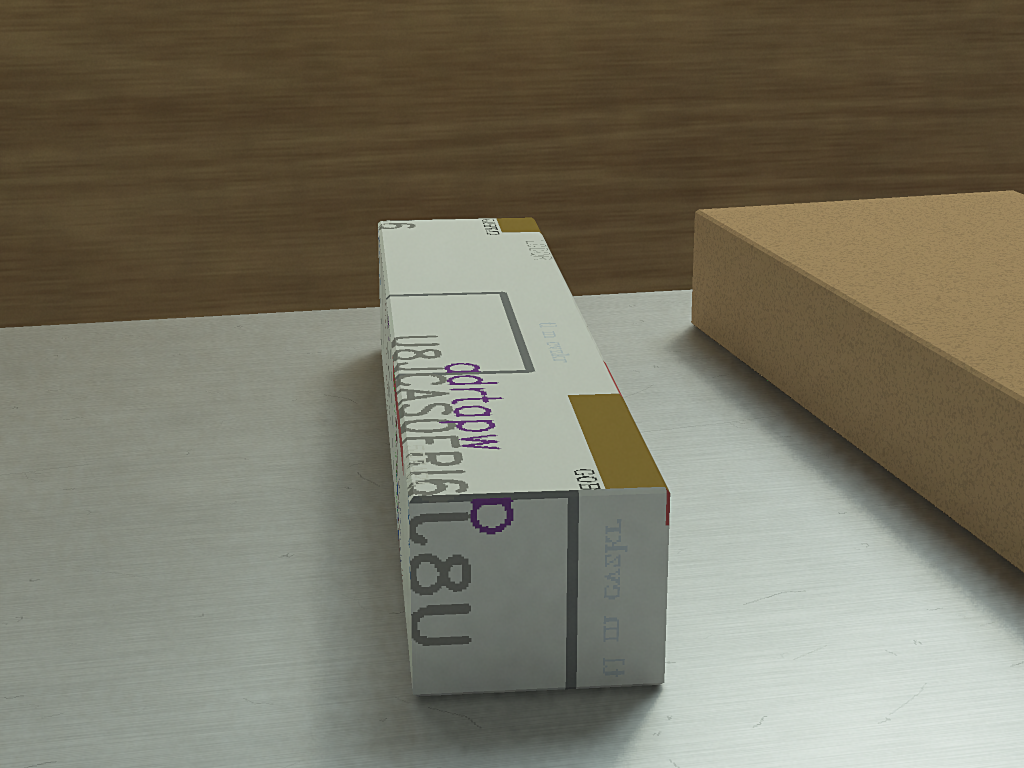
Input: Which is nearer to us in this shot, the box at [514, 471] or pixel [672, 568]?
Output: box at [514, 471]
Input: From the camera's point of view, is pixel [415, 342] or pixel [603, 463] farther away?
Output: pixel [415, 342]
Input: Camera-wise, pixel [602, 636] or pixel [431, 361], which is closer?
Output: pixel [602, 636]
